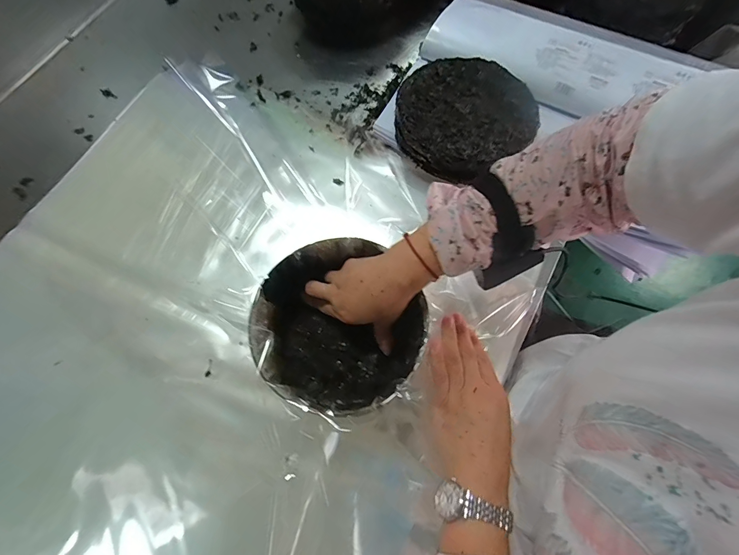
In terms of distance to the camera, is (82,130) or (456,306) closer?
(456,306)

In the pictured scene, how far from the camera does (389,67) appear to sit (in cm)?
67.6

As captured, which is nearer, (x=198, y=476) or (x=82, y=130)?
(x=198, y=476)

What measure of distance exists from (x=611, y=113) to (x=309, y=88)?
20.81 inches

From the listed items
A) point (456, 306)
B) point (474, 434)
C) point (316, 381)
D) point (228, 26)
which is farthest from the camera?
point (228, 26)

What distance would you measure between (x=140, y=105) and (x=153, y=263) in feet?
1.037

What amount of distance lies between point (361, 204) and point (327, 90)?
26.4 cm

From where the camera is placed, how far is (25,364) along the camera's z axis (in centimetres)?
46.5

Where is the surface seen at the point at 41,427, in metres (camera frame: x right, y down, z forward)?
(-0.417, 0.191, 0.460)

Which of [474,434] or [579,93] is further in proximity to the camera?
[579,93]

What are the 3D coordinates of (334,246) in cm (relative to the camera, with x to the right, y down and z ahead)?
(-4.0, -3.6, 41.3)

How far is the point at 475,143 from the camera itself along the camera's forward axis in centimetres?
51.9

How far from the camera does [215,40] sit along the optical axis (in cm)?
71.8

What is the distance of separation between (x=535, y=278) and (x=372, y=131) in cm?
33.7

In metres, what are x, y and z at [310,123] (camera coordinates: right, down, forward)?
(-0.100, -0.262, 0.618)

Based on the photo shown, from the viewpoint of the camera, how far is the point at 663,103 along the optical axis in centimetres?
24.3

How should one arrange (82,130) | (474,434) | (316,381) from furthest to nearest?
(82,130)
(316,381)
(474,434)

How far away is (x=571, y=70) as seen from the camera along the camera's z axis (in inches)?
23.67

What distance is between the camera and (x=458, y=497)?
314 millimetres

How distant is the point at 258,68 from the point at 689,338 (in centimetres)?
74.0

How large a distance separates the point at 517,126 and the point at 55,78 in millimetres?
810

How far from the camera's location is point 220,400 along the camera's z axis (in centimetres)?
48.1

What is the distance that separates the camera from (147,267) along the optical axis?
0.519 metres
